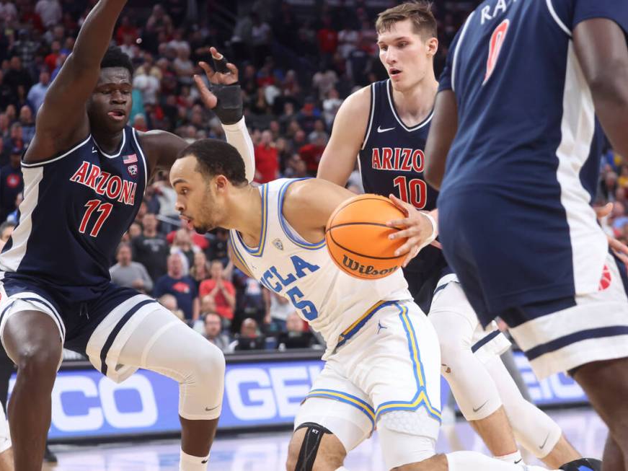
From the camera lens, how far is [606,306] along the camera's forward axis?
8.62 ft

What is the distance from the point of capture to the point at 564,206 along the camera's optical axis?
2685 millimetres

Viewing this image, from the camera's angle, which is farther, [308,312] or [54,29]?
[54,29]

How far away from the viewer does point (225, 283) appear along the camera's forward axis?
12.1 m

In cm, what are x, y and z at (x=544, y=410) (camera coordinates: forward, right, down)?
(1165, 295, 224)

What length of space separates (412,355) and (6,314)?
216cm

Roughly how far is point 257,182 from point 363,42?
8630mm

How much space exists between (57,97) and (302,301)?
1.65 meters

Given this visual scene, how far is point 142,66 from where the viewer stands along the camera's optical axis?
1653cm

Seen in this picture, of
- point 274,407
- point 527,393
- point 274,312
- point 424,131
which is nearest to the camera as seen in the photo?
point 424,131

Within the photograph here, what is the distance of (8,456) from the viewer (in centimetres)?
577

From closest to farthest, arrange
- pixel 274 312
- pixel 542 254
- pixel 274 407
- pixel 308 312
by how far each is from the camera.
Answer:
pixel 542 254 < pixel 308 312 < pixel 274 407 < pixel 274 312

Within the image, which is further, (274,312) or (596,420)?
(274,312)

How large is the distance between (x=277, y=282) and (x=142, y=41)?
50.1 ft

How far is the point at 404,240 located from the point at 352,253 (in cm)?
24

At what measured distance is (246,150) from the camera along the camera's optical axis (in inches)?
210

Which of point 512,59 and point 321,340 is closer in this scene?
point 512,59

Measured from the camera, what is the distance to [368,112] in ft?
17.1

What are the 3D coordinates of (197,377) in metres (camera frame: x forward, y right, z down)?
(4.91, -0.63, 0.77)

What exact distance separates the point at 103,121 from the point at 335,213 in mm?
1876

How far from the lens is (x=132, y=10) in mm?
21460

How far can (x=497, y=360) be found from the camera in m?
5.34

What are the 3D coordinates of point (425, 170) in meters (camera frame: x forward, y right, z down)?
(3.37, 0.41, -0.24)
